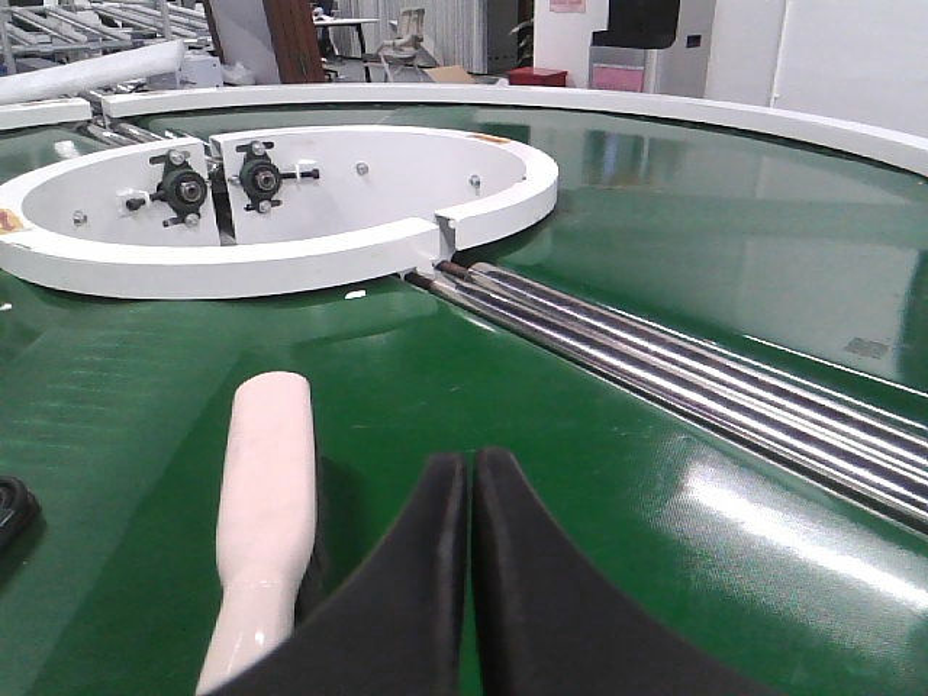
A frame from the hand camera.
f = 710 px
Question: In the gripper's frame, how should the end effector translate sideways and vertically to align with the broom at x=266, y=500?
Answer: To line the gripper up with the broom at x=266, y=500 in its own frame, it should move 3 inches left and 4 inches down.

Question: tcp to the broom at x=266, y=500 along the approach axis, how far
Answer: Projected onto the approach axis, the distance from the fingertips to the broom at x=266, y=500 comes to 5 inches.

